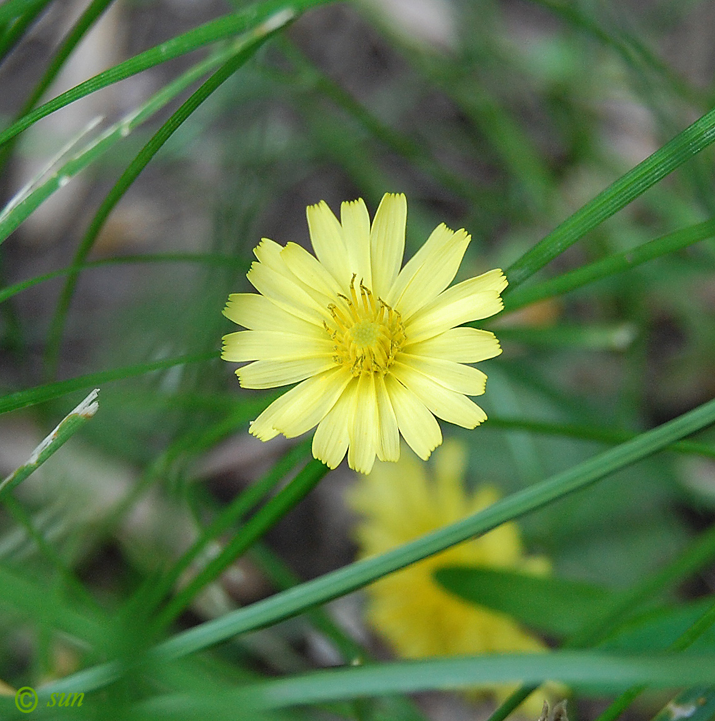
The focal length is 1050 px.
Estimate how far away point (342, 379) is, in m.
0.084
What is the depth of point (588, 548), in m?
0.133
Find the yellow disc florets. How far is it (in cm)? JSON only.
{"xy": [365, 331], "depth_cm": 8.4}
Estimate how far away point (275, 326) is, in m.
0.085
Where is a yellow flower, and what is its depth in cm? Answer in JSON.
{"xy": [364, 336], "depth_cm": 8.4}
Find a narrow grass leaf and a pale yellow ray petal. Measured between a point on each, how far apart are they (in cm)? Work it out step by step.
Narrow grass leaf: pixel (528, 596), depth ≈ 9.8 cm
Pale yellow ray petal: pixel (273, 346), depth ≈ 8.4 cm
Offset in the image plane ≈ 3.3 cm
Depth offset = 9.8 - 8.4 = 1.4 cm
Distance = √(offset in the image plane² + depth offset²) = √(3.3² + 1.4²) = 3.6 cm
